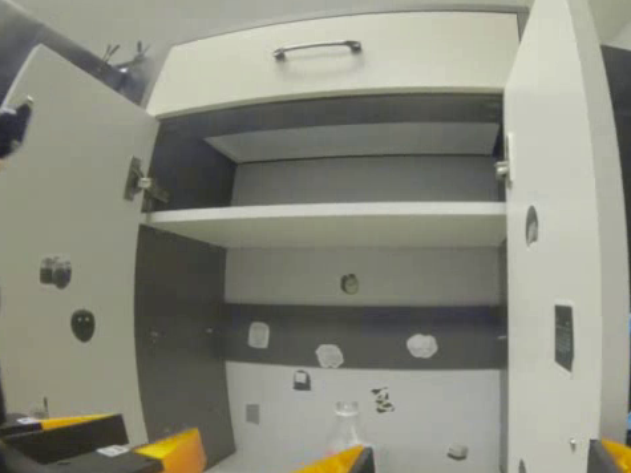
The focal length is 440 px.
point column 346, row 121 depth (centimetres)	57.2
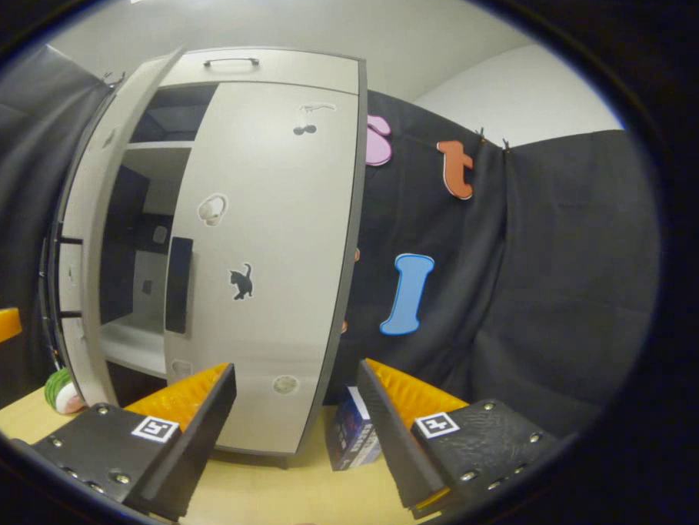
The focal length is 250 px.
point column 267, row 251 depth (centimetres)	31.5
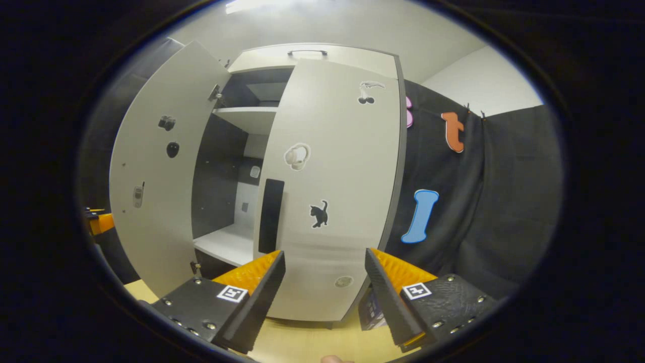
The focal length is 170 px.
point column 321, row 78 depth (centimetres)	27.8
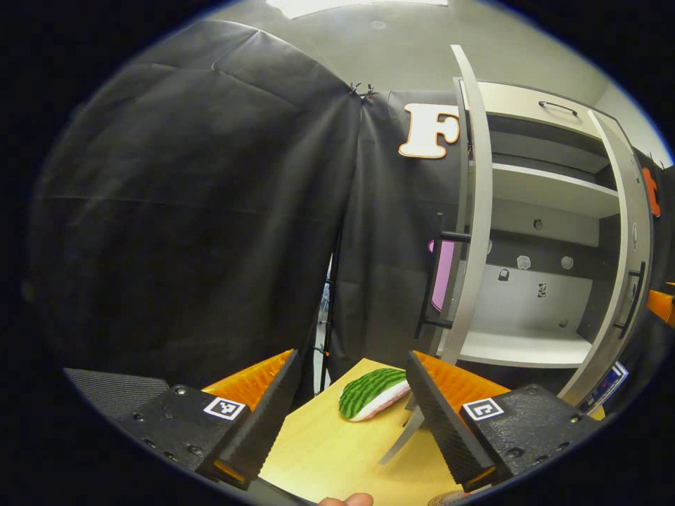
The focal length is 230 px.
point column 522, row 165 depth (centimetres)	46.9
